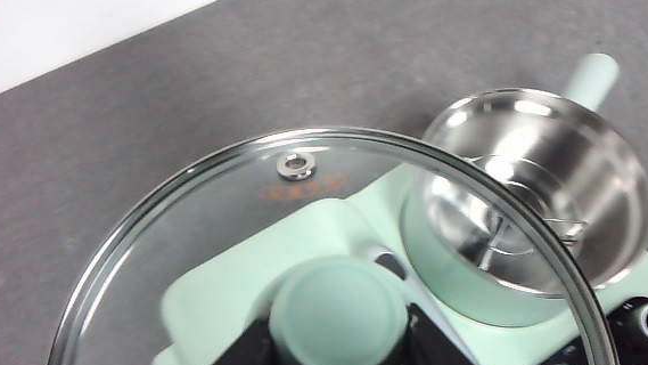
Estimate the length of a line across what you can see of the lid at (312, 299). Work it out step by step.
Physical size: about 15.1 cm
Edge pixels: (71, 299), (595, 299)
Apparent size = 595 - 71 = 524 px
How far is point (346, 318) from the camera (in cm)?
10.5
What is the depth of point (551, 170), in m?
0.407
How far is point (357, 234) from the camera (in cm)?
39.0
